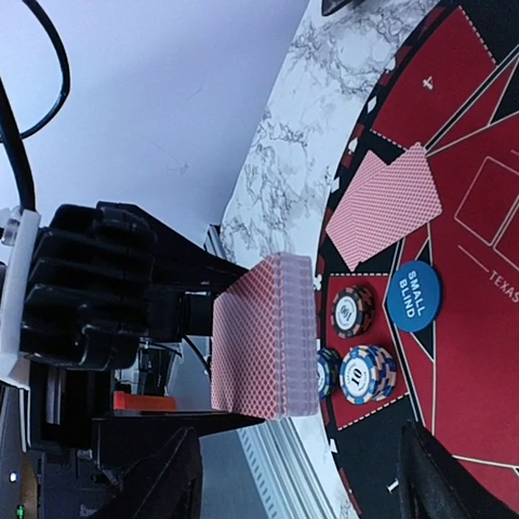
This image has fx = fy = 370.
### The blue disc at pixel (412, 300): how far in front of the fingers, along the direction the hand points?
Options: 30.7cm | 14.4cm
14.4cm

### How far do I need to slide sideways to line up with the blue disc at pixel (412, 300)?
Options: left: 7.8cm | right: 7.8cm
right: 7.8cm

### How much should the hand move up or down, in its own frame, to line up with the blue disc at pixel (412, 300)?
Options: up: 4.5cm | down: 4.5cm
down: 4.5cm

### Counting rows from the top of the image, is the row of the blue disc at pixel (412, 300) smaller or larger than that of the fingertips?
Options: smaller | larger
smaller

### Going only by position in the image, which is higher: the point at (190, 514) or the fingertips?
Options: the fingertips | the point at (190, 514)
the fingertips

